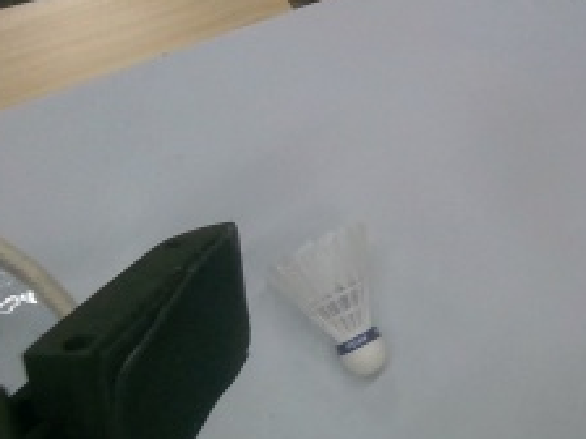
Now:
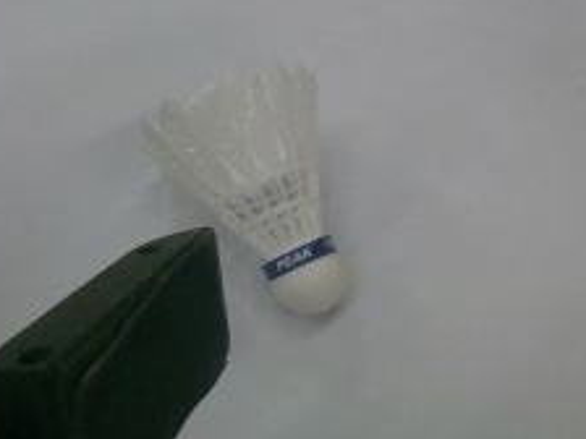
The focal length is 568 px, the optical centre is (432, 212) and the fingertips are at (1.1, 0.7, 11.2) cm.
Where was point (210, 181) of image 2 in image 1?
[307, 296]
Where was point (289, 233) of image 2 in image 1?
[353, 326]
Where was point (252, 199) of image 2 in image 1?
[330, 306]
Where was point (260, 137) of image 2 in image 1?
[335, 269]
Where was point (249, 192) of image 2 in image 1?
[329, 301]
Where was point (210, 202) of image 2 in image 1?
[307, 309]
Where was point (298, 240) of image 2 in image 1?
[358, 330]
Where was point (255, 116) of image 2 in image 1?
[333, 258]
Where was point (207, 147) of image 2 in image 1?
[307, 277]
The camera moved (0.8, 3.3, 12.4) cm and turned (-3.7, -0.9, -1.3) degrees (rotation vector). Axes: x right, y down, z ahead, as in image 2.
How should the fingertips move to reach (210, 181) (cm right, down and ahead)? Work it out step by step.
In image 1: (307, 296)
Lens distortion: small
With the camera's turn undone = (307, 296) rotated by (3.7, 0.9, 1.3) degrees = (316, 256)
Disparity in x = 316 - 210 = 106 px
Pixels from centre = 316 - 432 = -116 px
Depth = (focal length * move right - pixels from centre * move ahead) / disparity = (568 * 0.8 - (-116) * 12.4) / 106 = (454.4 - (-1438.4)) / 106 = 1892.8 / 106 = 17.9 cm
Right of the camera = (x - centre x) * depth / focal length = (210 - 432) * 17.9 / 568 = -7.0 cm
Down from the camera = (y - centre y) * depth / focal length = (181 - 212) * 17.9 / 568 = -1.0 cm
From the fingertips = (right, down, depth) - fingertips = (-7.0, -1.0, 17.9) - (1.1, 0.7, 11.2) = (-8.1, -1.7, 6.7) cm
Would closing now pinch that exact spot? no
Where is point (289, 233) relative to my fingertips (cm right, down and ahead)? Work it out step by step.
In image 1: (353, 326)
Lens distortion: small
With the camera's turn undone = (353, 326) rotated by (3.7, 0.9, 1.3) degrees = (361, 286)
Disparity in x = 361 - 289 = 72 px
Pixels from centre = 361 - 432 = -71 px
Depth = (focal length * move right - pixels from centre * move ahead) / disparity = (568 * 0.8 - (-71) * 12.4) / 72 = (454.4 - (-880.4)) / 72 = 1334.8 / 72 = 18.5 cm
Right of the camera = (x - centre x) * depth / focal length = (289 - 432) * 18.5 / 568 = -4.7 cm
Down from the camera = (y - centre y) * depth / focal length = (233 - 212) * 18.5 / 568 = 0.7 cm
From the fingertips = (right, down, depth) - fingertips = (-4.7, 0.7, 18.5) - (1.1, 0.7, 11.2) = (-5.8, 0.0, 7.3) cm
Would closing now pinch that exact spot? no
